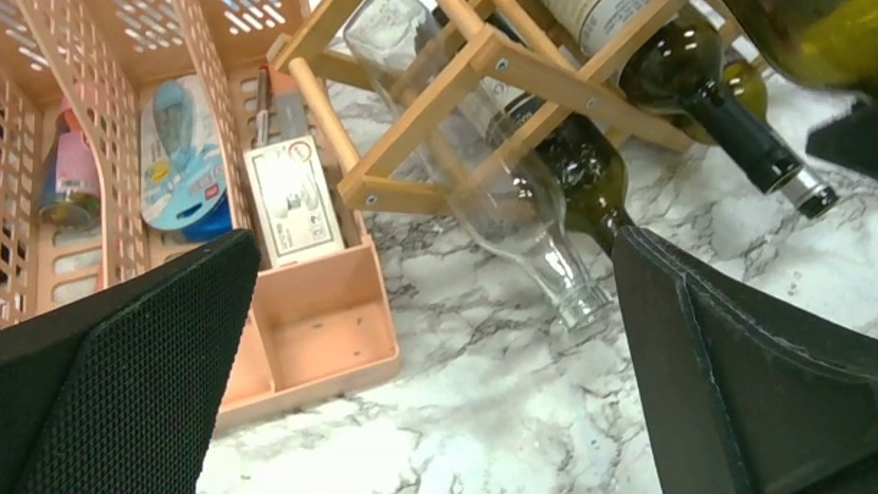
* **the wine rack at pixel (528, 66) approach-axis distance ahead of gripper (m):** 0.17
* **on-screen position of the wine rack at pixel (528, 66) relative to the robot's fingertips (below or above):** above
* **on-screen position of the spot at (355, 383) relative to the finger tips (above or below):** below
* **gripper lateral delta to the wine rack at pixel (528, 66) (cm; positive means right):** 4
